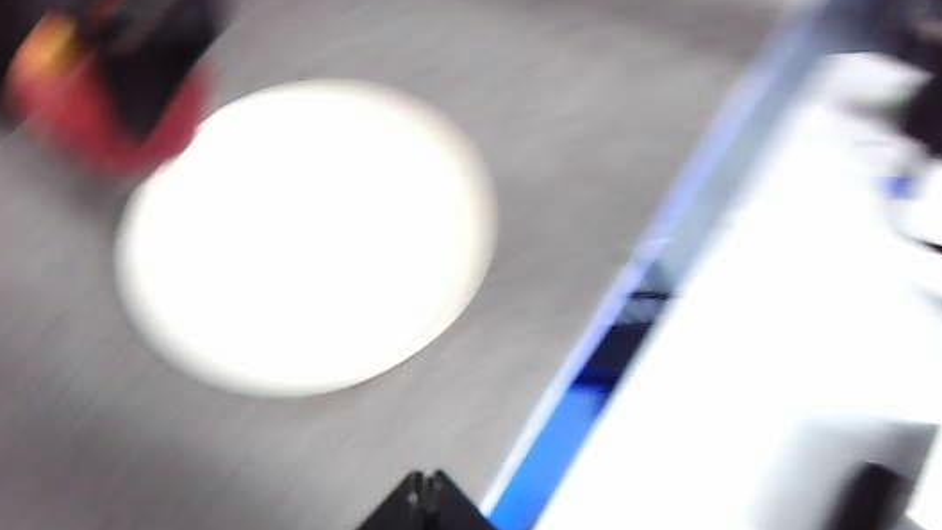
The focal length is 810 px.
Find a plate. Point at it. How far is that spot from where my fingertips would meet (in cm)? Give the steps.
Where the fingertips would meet: at (425, 498), depth ≈ 13.3 cm
Plate: at (309, 238), depth ≈ 47.8 cm
Forward = object depth − fingertip depth = 47.8 − 13.3 = 34.5 cm
Right of the fingertips ≈ -6.9 cm
Down from the fingertips ≈ -8.4 cm
Total distance = √(forward² + right² + down²) = √(34.5² + (-6.9)² + (-8.4)²) = 36.2 cm
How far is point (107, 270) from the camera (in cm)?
46.8
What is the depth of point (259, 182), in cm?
49.4
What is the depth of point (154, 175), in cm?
48.5
